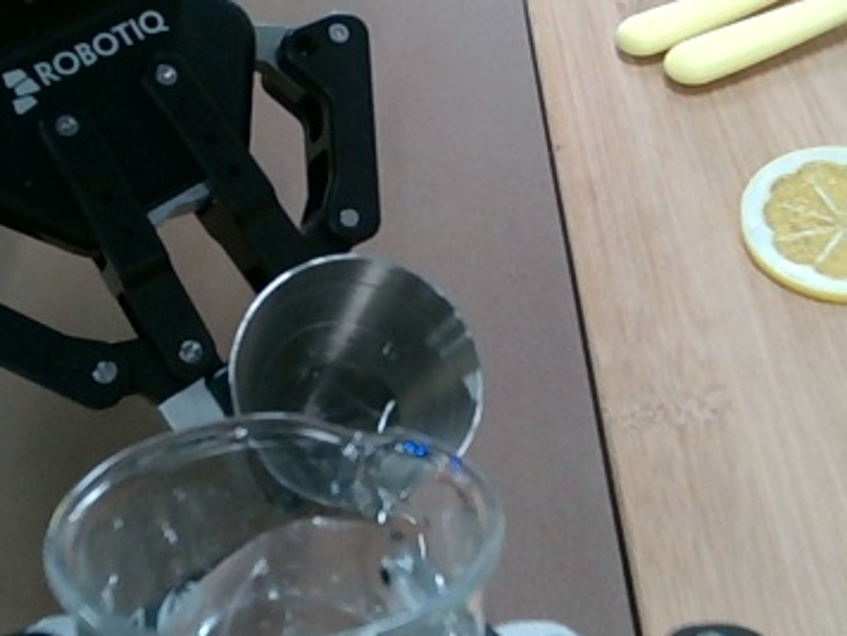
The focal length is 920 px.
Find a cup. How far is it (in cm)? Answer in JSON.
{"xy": [267, 580], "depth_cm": 14.2}
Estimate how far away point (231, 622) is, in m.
0.126
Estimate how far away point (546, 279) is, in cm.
32.2
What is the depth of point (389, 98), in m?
0.405
